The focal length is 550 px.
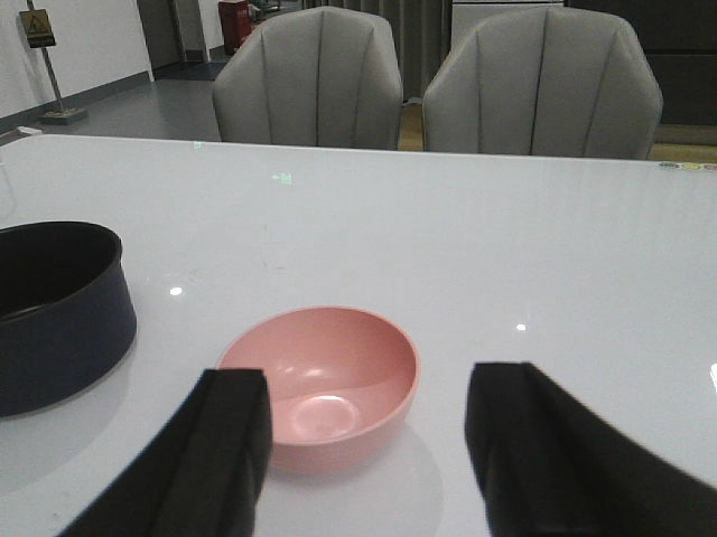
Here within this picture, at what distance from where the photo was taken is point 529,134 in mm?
1227

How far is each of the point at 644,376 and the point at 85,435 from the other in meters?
0.414

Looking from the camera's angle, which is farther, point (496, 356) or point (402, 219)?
point (402, 219)

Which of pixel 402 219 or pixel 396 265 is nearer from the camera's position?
pixel 396 265

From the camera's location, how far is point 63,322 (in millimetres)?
398

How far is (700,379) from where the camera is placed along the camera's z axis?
0.415 m

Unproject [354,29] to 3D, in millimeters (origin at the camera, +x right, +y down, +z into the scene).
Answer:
(-2, -528, 1296)

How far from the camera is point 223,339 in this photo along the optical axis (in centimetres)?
48.6

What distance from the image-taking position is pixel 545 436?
91 mm

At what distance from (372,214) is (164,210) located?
0.279 m

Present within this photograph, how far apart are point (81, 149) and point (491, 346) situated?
83.9 cm

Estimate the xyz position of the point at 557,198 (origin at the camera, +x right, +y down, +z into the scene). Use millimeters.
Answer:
(258, -73, 708)

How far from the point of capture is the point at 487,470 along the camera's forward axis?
9.9 cm

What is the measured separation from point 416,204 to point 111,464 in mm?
470

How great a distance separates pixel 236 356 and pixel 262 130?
1.069 m

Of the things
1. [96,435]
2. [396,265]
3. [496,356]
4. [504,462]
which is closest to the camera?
[504,462]

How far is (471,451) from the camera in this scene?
10.9 cm

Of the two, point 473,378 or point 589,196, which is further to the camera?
point 589,196

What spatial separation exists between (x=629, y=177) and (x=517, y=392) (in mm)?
744

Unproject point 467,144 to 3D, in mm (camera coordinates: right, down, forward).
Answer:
(248, -244, 1220)

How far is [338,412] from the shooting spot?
396mm

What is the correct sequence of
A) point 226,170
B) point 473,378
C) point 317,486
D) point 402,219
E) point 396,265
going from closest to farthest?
1. point 473,378
2. point 317,486
3. point 396,265
4. point 402,219
5. point 226,170

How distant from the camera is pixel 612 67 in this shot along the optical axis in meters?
1.099
